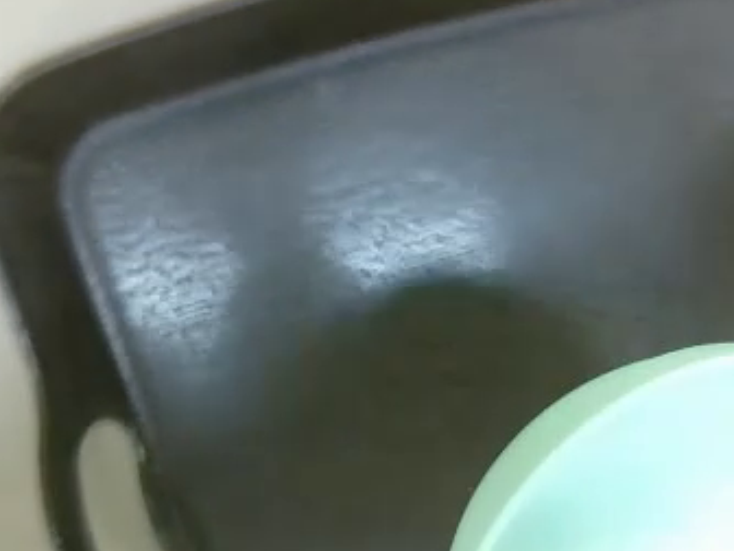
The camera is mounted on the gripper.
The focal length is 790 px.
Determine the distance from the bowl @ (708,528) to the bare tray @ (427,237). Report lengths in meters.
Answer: 0.128 m
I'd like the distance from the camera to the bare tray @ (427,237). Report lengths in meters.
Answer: 0.250 m
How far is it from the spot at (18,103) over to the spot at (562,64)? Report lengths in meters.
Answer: 0.173 m
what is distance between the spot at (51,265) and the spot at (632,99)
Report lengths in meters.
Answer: 0.200 m
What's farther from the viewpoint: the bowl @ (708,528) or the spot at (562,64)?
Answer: the spot at (562,64)
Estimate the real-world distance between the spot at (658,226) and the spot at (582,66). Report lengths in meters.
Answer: 0.064 m
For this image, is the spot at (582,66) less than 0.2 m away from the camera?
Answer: no
